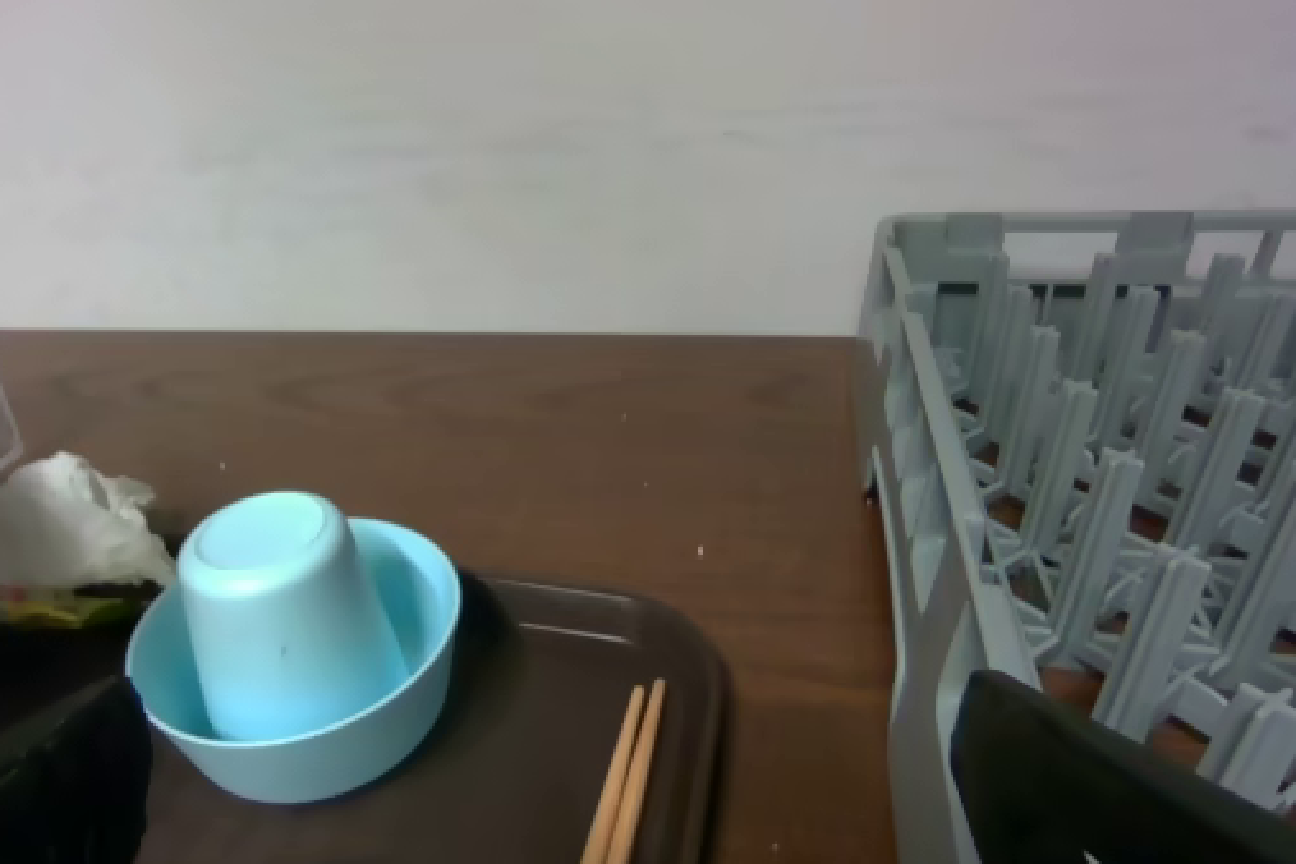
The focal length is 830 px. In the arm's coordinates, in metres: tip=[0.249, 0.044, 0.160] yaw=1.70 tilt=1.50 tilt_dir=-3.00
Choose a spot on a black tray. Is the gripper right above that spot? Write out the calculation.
Black tray: at (456, 832)
Spot straight below the gripper: below the image
Offset right in the image ≈ -0.045 m
Offset up in the image ≈ 0.113 m
Image right, in the arm's axes = (cos(yaw), sin(yaw)) = (cos(1.70), sin(1.70)) = (-0.129, 0.992)
Image up, in the arm's axes = (-sin(yaw), cos(yaw)) = (-0.992, -0.129)
Move = offset right * image right + offset up * image up = -0.045 * (-0.129, 0.992) + 0.113 * (-0.992, -0.129) = (-0.106, -0.059) m
Target = tip + move = (0.249, 0.044) + (-0.106, -0.059) = (0.143, -0.015) m
Distance to move = sqrt((-0.106)^2 + (-0.059)^2) = 0.121 m
Lined up (within 0.02 m)? 0.121 >= 0.02, so no
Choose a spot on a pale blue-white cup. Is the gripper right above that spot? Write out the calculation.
Pale blue-white cup: at (297, 655)
Spot straight below the gripper: below the image
Offset right in the image ≈ -0.088 m
Offset up in the image ≈ 0.135 m
Image right, in the arm's axes = (cos(yaw), sin(yaw)) = (cos(1.70), sin(1.70)) = (-0.129, 0.992)
Image up, in the arm's axes = (-sin(yaw), cos(yaw)) = (-0.992, -0.129)
Move = offset right * image right + offset up * image up = -0.088 * (-0.129, 0.992) + 0.135 * (-0.992, -0.129) = (-0.123, -0.105) m
Target = tip + move = (0.249, 0.044) + (-0.123, -0.105) = (0.126, -0.061) m
Distance to move = sqrt((-0.123)^2 + (-0.105)^2) = 0.162 m
Lined up (within 0.02 m)? 0.162 >= 0.02, so no
